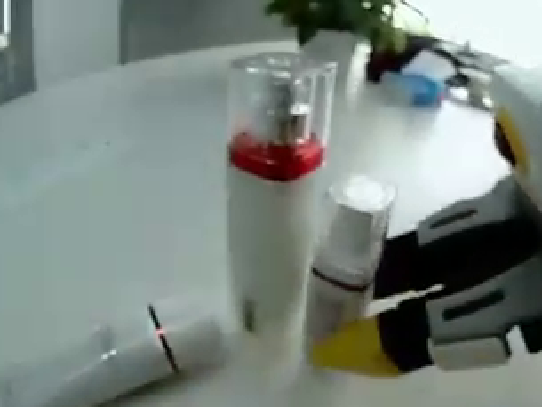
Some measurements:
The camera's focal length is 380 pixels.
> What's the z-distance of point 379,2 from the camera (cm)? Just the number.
78.8
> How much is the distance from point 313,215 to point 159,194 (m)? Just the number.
0.244
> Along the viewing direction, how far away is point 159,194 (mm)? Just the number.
383
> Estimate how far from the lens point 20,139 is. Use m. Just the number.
0.547
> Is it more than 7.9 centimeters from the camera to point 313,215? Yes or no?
yes
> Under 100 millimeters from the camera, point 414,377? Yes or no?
no
